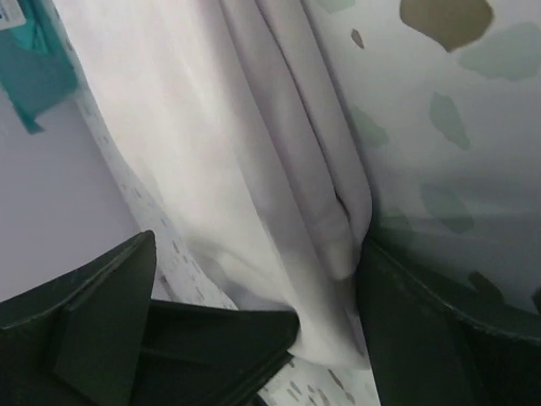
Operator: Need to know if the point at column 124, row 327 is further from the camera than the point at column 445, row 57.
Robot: yes
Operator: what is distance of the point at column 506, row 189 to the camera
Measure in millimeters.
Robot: 91
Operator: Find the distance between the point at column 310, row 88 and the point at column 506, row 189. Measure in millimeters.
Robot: 57
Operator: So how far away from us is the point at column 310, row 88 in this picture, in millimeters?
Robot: 119
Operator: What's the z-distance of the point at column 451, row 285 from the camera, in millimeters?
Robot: 97
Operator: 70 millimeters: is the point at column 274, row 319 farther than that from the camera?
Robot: yes
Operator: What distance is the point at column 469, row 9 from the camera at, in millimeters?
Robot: 78
